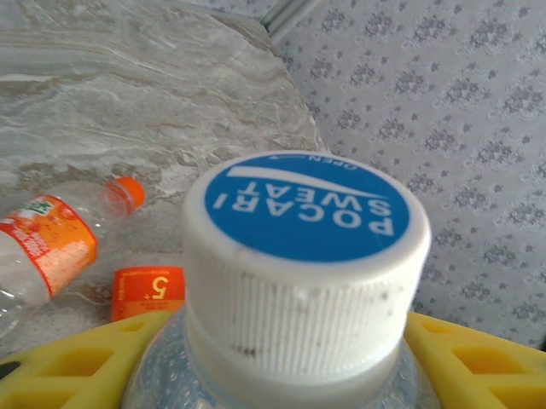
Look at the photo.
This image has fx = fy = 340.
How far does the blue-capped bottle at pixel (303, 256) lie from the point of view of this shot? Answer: About 5.0 cm.
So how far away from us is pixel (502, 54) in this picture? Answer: About 50.0 cm.
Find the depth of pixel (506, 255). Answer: About 57.4 cm.
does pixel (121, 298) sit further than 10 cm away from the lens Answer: Yes.
